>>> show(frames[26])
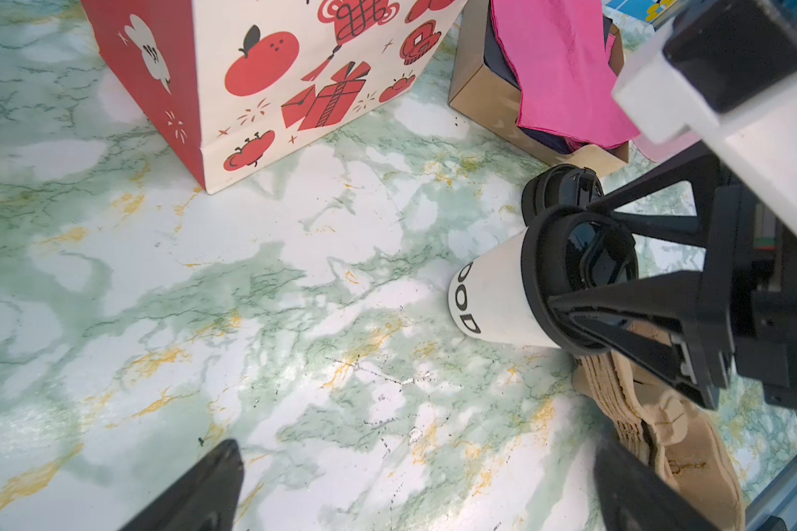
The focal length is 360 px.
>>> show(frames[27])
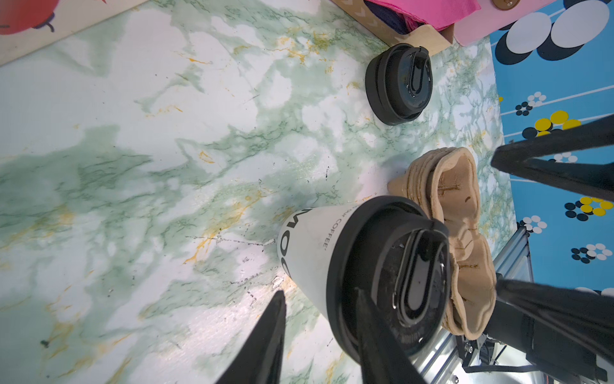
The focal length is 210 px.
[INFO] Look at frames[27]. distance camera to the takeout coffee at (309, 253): 13.1 centimeters.
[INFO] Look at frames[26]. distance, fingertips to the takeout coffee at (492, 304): 16.3 centimeters.
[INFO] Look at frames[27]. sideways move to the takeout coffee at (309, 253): Left by 0.5 centimeters.
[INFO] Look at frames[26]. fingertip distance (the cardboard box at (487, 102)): 33.0 centimeters.
